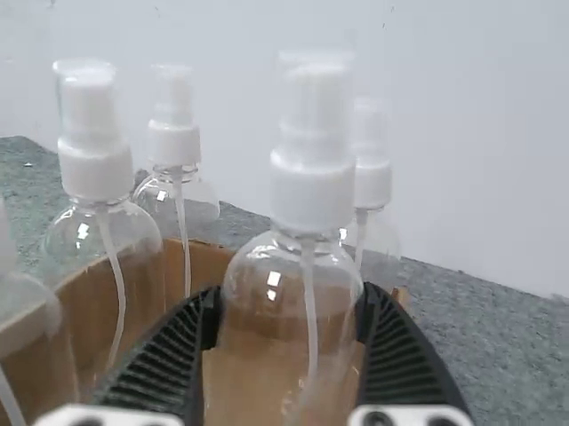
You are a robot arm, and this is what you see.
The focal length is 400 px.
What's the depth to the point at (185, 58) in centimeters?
39.7
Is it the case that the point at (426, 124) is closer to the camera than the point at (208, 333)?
nope
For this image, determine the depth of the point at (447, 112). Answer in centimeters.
31.1
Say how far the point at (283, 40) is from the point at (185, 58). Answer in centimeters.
10.7
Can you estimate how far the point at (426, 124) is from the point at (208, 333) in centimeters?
26.9
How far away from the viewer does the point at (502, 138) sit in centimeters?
30.1
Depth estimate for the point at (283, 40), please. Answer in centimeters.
34.9
